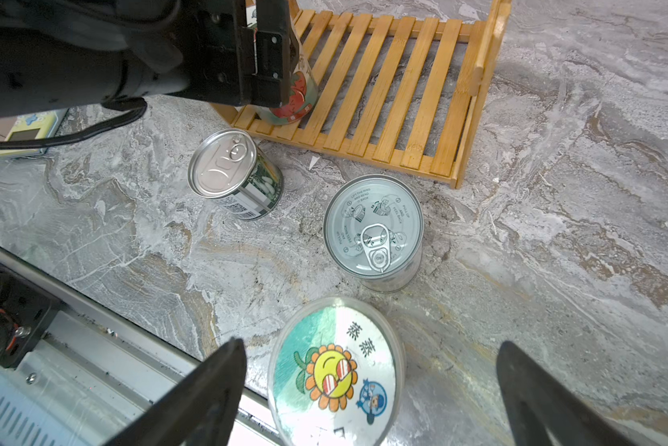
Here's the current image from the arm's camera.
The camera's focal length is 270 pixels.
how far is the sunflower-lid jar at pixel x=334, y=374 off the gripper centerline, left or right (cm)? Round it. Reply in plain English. The side offset from the fingertips to the sunflower-lid jar at pixel x=334, y=374 works out to 2 cm left.
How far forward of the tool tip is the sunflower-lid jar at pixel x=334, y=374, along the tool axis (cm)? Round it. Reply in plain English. In the pointing direction, the distance still to close between the jaws and the sunflower-lid jar at pixel x=334, y=374 is 4 cm.
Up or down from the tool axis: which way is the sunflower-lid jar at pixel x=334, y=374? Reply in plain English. In the tool frame, the vertical direction toward the sunflower-lid jar at pixel x=334, y=374 is down.
